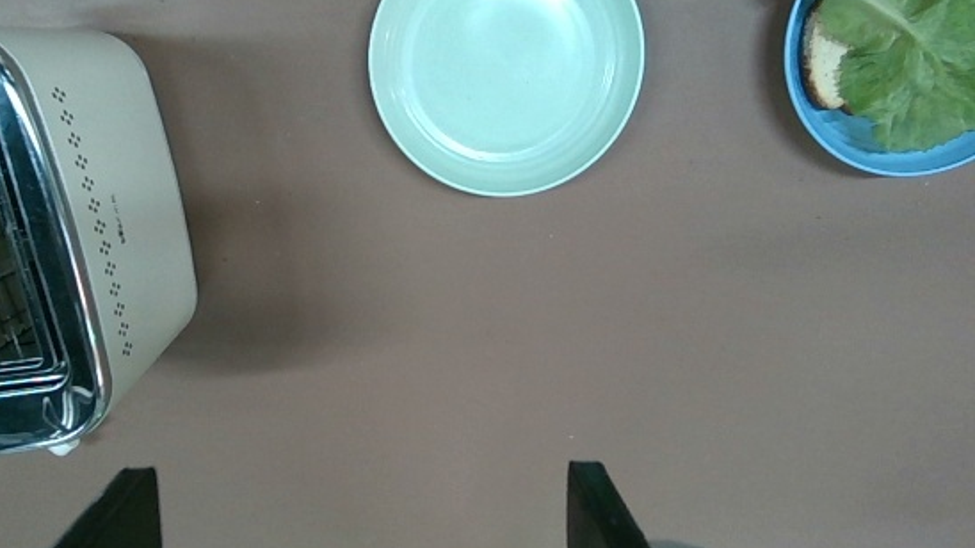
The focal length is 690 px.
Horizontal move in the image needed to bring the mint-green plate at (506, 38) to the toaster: left.
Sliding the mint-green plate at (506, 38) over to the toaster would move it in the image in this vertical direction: down.
